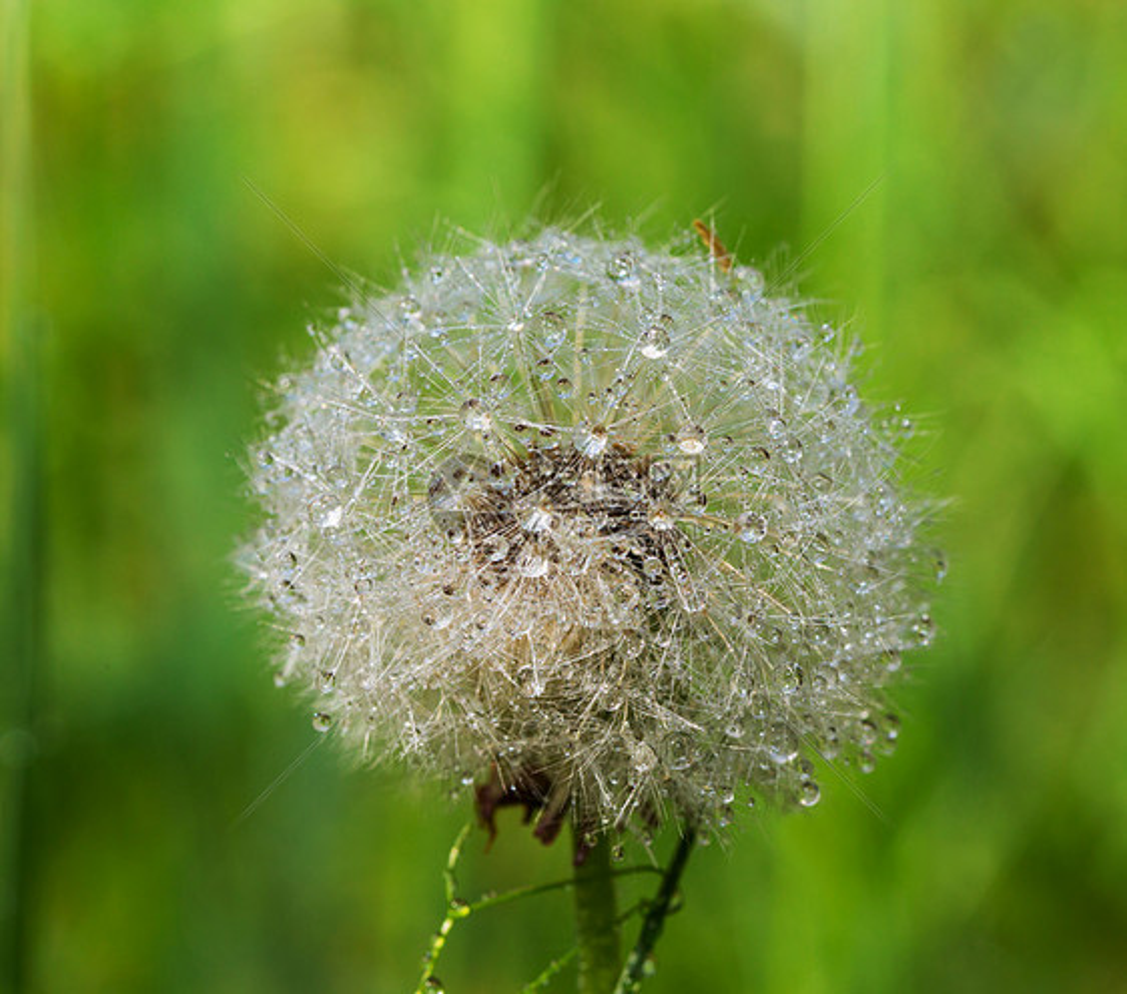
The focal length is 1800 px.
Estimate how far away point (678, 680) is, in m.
0.110
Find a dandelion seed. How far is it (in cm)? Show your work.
Pixel: (590, 536)
Edge pixels: (259, 445), (933, 632)
Apparent size = √((933 - 259)² + (632 - 445)²) = 699 px
Real size ≈ 4.4 cm
Depth = focal length · real size / apparent size = 1800 · 4.4 / 699 = 11.3 cm
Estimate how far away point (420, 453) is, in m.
0.114
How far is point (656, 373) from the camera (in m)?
0.116
